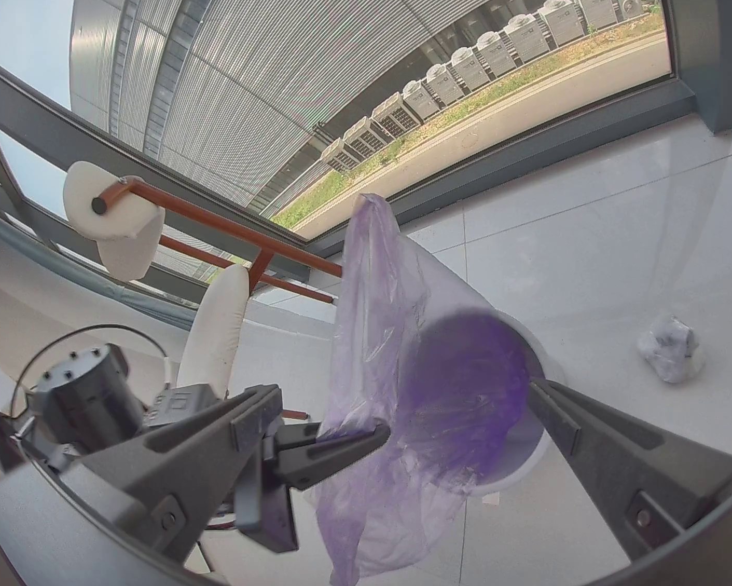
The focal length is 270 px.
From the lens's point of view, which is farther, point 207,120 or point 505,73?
point 207,120

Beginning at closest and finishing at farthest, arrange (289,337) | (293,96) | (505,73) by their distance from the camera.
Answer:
1. (505,73)
2. (293,96)
3. (289,337)

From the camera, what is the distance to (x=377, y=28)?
36.9cm

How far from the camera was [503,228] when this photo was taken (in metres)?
0.565

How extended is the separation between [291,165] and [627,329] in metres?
0.942

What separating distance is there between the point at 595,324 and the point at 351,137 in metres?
0.715

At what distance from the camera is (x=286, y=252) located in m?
0.552

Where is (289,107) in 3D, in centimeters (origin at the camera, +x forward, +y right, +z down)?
(57.9, -20.8, -45.6)

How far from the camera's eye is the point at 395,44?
15.65 inches

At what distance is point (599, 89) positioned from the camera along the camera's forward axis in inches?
13.67

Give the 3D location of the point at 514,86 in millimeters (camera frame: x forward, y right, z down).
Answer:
(422, 315, -446)

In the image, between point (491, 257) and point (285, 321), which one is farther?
point (285, 321)

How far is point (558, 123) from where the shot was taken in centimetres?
44.8

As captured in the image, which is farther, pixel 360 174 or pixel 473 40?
pixel 360 174

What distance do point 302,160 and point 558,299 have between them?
774 millimetres

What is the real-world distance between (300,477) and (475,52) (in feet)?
2.220

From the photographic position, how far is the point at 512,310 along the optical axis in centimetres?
50.4

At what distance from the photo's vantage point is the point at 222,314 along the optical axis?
0.469m

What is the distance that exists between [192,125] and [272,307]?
973 mm

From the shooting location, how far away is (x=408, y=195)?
0.786 meters

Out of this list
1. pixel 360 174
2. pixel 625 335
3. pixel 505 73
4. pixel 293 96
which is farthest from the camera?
pixel 360 174

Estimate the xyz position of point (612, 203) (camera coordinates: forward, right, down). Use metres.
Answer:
(0.375, 0.484, -0.163)

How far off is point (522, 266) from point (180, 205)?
682 mm
